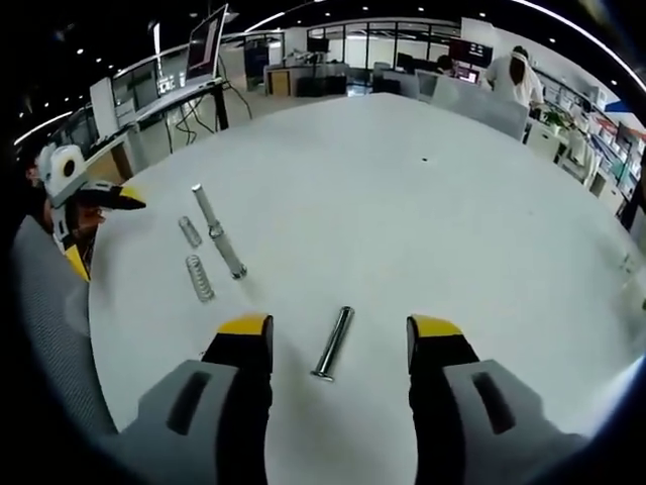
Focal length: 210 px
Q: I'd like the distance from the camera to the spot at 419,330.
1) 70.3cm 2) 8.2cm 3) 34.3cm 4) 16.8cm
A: 2
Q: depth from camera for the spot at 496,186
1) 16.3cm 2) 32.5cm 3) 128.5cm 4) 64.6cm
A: 2
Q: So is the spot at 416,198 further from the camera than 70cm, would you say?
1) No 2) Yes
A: 1
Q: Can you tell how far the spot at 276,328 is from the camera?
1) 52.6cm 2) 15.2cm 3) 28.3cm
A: 2
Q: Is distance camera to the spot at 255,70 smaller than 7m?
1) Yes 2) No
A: 1
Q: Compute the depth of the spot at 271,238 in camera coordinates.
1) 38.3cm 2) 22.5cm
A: 2
